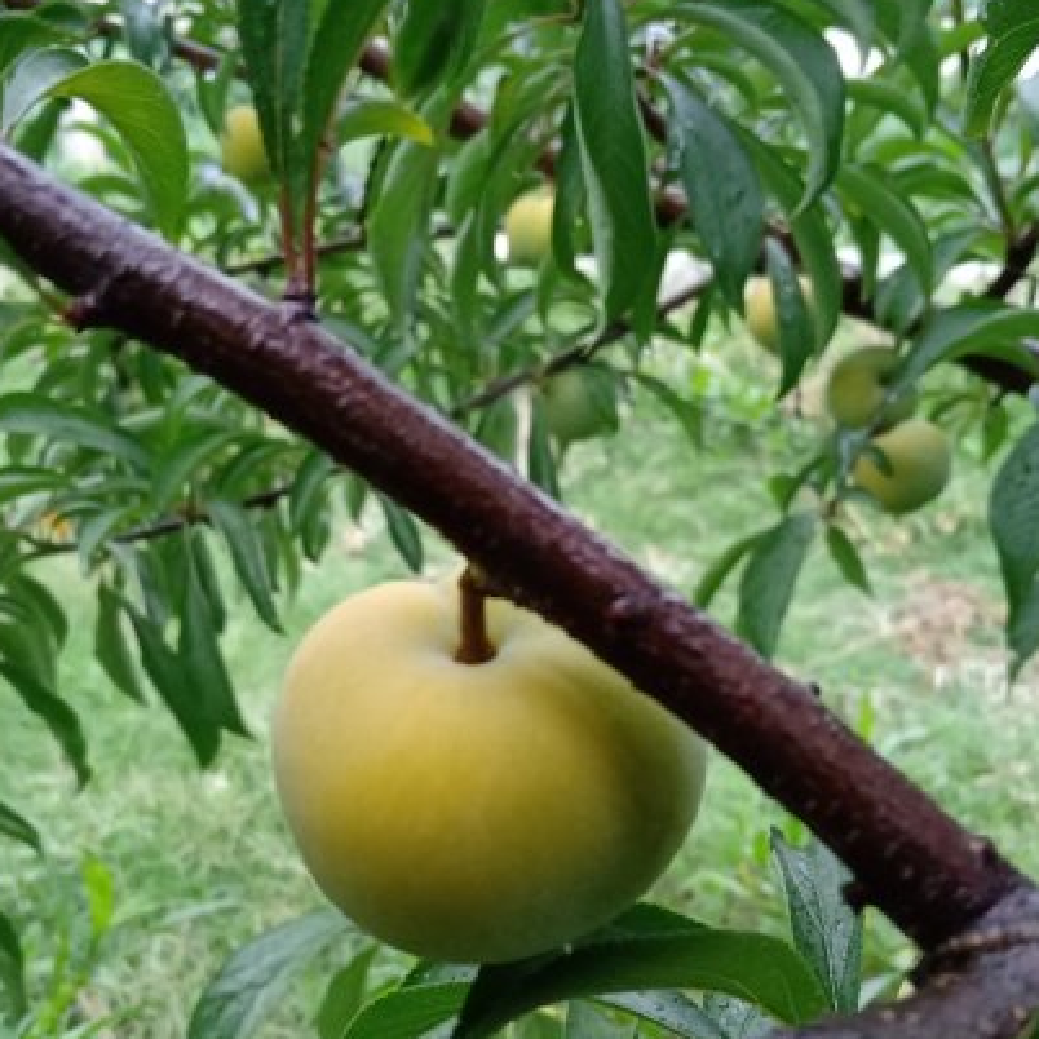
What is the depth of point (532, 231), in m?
0.547
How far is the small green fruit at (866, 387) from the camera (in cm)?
46.5
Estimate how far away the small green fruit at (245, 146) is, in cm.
52.6
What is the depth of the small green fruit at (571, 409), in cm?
47.8
